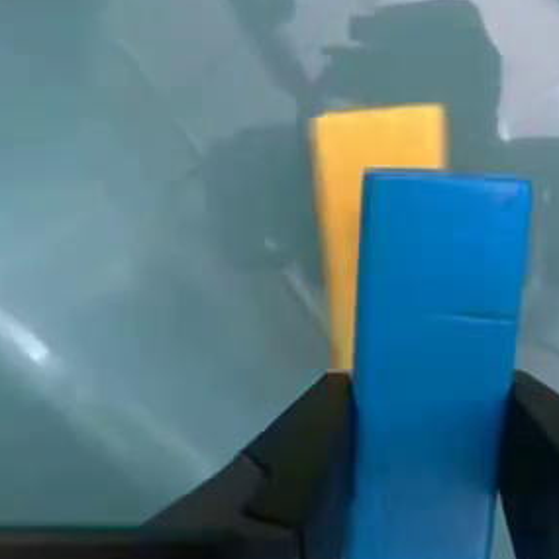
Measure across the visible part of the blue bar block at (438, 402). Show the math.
Physical span ≈ 2.2 cm
Opposite edges: (356, 396), (505, 407)
Apparent span = sqrt((505 - 356)^2 + (407 - 396)^2) = 149 px
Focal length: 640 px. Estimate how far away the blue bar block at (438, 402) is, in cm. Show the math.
Depth = focal length * physical span / apparent span = 640 * 2.2 / 149 = 9.4 cm
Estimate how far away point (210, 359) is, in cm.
15.4
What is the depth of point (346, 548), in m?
0.10
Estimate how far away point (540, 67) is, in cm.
12.9
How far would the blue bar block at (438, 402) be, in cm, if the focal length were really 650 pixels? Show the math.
Depth = focal length * physical span / apparent span = 650 * 2.2 / 149 = 9.6 cm
